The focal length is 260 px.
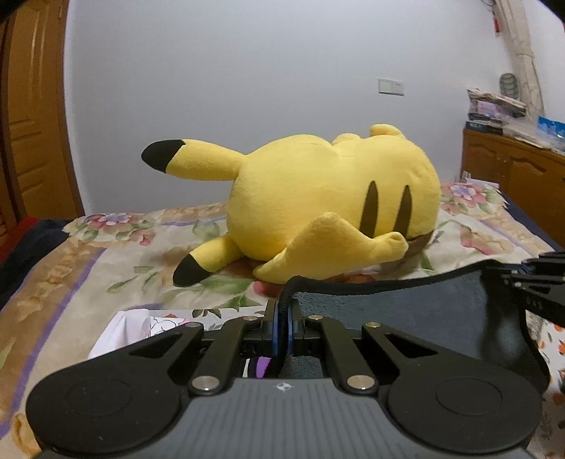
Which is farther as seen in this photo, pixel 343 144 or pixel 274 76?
pixel 274 76

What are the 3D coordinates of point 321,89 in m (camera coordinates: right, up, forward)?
(0.197, 0.847, 1.250)

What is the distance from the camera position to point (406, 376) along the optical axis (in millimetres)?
59

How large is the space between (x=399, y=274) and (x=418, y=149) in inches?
9.21

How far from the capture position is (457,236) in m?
0.527

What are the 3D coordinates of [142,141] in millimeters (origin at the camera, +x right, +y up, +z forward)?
(-820, 592, 1261)

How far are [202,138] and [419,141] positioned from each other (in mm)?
1311

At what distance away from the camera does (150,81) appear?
110.9 centimetres

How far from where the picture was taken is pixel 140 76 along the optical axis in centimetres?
108.1

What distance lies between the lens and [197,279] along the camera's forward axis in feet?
1.417

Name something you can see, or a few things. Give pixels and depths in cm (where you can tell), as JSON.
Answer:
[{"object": "pink-white tissue pack", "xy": [131, 325], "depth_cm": 19.5}, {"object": "floral bedspread", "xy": [106, 254], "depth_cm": 48.2}, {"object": "wooden cabinet", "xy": [512, 170]}, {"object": "dark grey towel", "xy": [406, 311]}, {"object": "large yellow plush toy", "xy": [318, 205], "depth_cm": 37.1}]

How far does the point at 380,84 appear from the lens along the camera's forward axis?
1247mm

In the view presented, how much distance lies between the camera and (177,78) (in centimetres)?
112.9

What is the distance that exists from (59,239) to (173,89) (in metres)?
1.068

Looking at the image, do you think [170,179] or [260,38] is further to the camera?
[170,179]

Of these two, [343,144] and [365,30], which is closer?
[343,144]

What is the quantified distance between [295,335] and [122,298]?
41.0 centimetres

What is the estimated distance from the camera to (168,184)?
1.403 m
